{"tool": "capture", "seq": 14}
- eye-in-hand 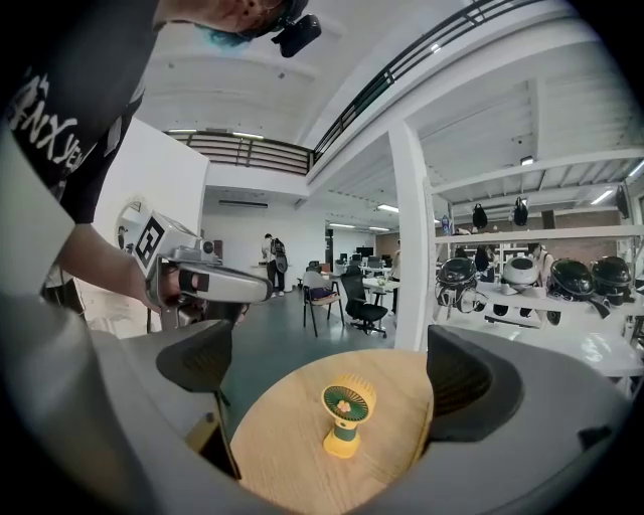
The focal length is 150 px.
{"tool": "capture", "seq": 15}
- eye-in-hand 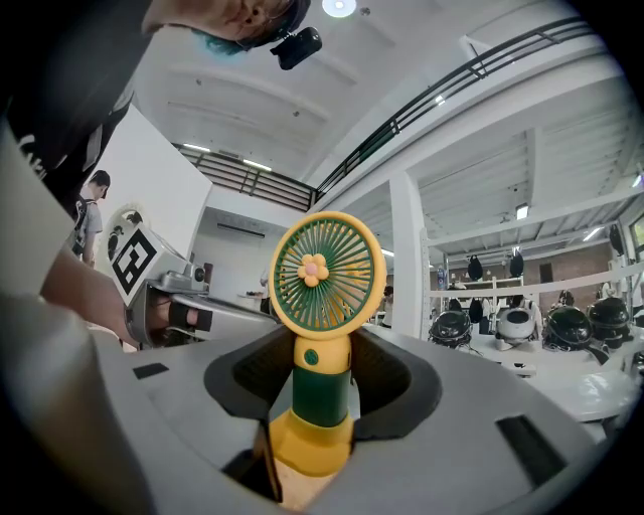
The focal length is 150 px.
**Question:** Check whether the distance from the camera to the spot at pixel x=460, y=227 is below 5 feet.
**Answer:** No

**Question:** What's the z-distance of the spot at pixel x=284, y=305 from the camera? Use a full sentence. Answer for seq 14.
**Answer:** The range from the camera to the spot at pixel x=284, y=305 is 10.2 feet.

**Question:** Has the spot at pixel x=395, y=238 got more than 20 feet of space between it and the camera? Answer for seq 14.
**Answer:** No

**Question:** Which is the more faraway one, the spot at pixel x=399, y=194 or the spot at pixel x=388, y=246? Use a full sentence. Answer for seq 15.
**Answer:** Between the spot at pixel x=399, y=194 and the spot at pixel x=388, y=246, the one lying at greater depth is the spot at pixel x=388, y=246.

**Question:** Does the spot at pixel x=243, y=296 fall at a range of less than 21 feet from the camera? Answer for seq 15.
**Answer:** Yes

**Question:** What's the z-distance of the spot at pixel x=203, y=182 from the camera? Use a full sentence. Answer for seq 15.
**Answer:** The spot at pixel x=203, y=182 appears at a camera distance of 4.1 feet.

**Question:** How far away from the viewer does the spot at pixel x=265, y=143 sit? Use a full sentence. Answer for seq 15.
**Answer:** The camera is separated from the spot at pixel x=265, y=143 by 9.3 feet.

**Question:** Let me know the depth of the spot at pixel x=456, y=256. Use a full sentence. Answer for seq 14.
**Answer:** In camera coordinates, the spot at pixel x=456, y=256 has a depth of 4.5 feet.

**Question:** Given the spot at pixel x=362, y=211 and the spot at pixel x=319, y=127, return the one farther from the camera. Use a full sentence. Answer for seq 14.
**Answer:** Of the spot at pixel x=362, y=211 and the spot at pixel x=319, y=127, the camera is farther from the spot at pixel x=362, y=211.

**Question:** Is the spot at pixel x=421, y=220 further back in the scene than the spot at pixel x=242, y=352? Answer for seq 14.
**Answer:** No

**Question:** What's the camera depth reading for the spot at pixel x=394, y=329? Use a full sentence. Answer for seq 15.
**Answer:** The estimated depth of the spot at pixel x=394, y=329 from the camera is 3.8 feet.

